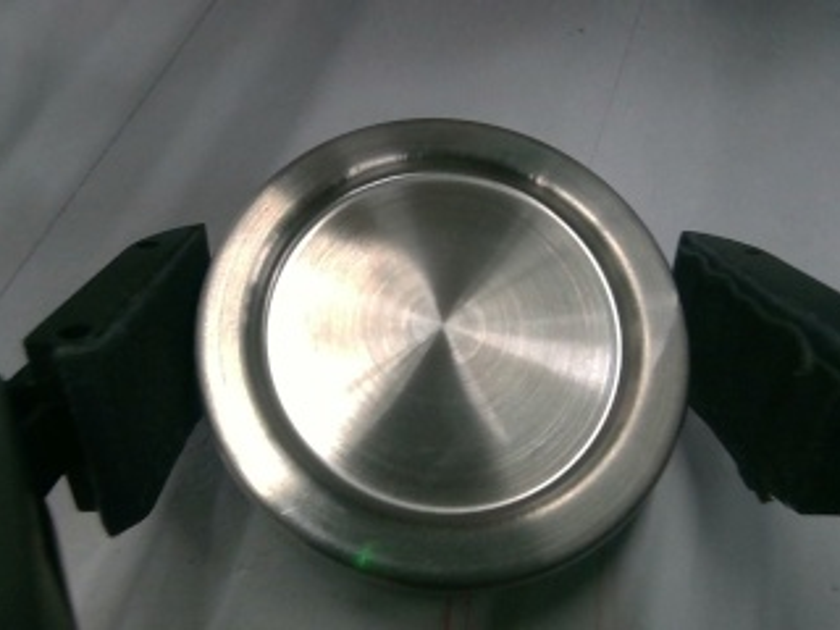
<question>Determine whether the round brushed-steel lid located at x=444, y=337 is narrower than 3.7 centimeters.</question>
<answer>no</answer>
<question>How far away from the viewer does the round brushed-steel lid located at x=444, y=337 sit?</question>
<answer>7.8 centimeters</answer>
